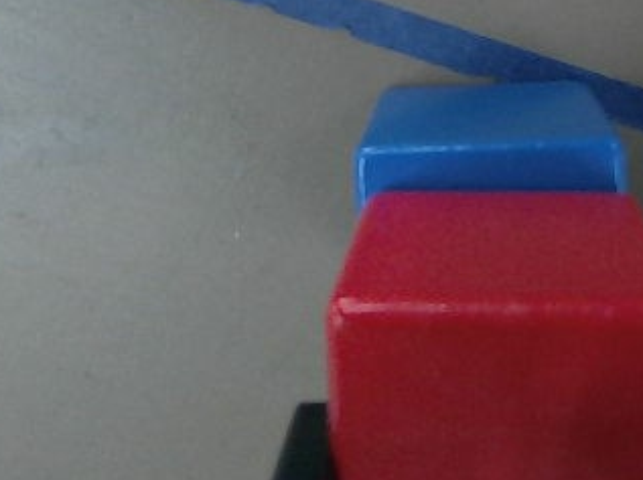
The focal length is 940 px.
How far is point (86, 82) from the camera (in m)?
0.22
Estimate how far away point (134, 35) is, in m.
0.22
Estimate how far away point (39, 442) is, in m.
0.25
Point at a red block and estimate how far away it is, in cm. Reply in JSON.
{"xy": [510, 416], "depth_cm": 13.0}
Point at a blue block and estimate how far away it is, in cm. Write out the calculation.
Location: (487, 144)
Opposite edges: (355, 150), (616, 131)
Span in the image = sqrt((616 - 355)^2 + (150 - 131)^2) = 262 px
Physical span ≈ 4.9 cm
Depth = focal length * physical span / span in the image = 940 * 4.9 / 262 = 17.6 cm
